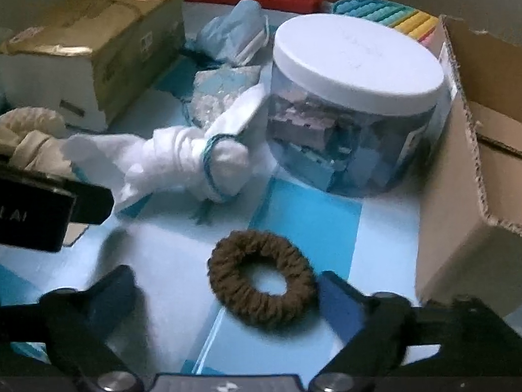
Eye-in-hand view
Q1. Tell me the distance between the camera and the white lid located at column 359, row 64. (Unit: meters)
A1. 0.167 m

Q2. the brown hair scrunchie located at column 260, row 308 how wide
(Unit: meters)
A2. 0.047 m

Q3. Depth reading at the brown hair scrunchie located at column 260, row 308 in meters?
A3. 0.141 m

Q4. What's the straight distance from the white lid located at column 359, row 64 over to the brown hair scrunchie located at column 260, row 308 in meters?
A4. 0.123 m

